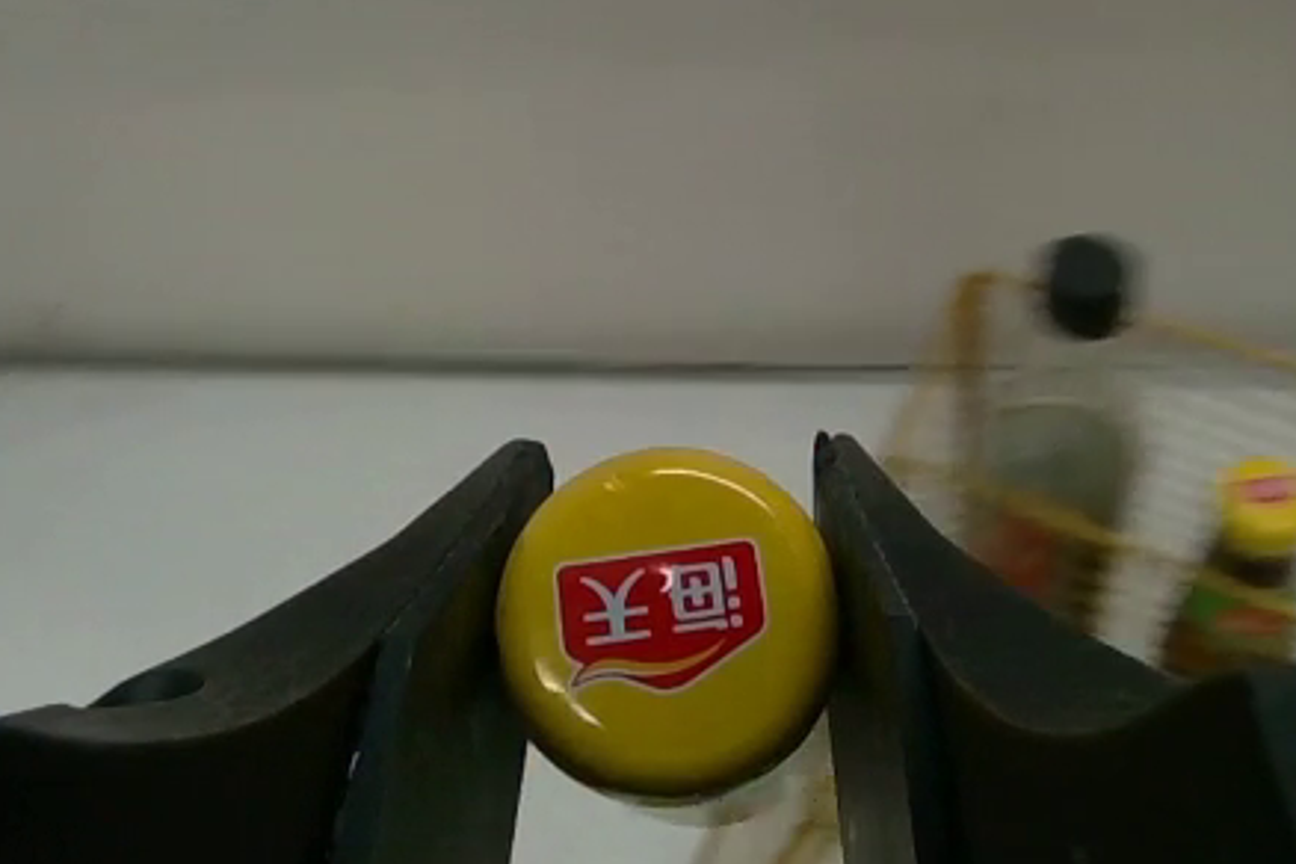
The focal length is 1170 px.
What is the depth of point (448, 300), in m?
0.79
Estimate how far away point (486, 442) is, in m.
0.75
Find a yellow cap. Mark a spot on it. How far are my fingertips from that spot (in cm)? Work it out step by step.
Where the fingertips would meet: pixel (683, 462), depth ~ 14.9 cm
Yellow cap: pixel (670, 605), depth ~ 11.1 cm
Forward = object depth - fingertip depth = 11.1 - 14.9 = -3.8 cm
Right of the fingertips ~ 0.0 cm
Down from the fingertips ~ 0.9 cm
Straight-line distance = sqrt(forward**2 + right**2 + down**2) = sqrt((-3.8)**2 + 0.0**2 + 0.9**2) = 3.9 cm
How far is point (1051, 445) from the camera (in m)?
0.41
